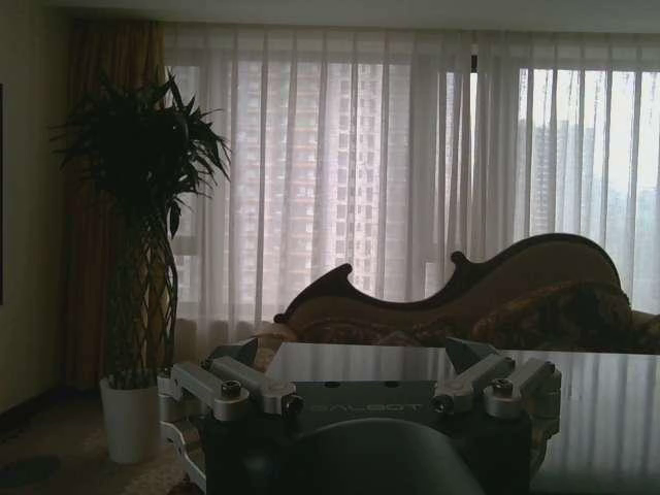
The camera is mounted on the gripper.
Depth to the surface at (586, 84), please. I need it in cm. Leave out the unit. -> 255.5
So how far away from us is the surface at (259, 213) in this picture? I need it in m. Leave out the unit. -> 2.553
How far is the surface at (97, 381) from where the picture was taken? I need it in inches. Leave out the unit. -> 94.3
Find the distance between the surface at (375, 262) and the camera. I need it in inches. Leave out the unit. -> 100.9
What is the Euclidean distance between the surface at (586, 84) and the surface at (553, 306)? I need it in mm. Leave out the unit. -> 1691
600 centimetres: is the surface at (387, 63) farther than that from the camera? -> No
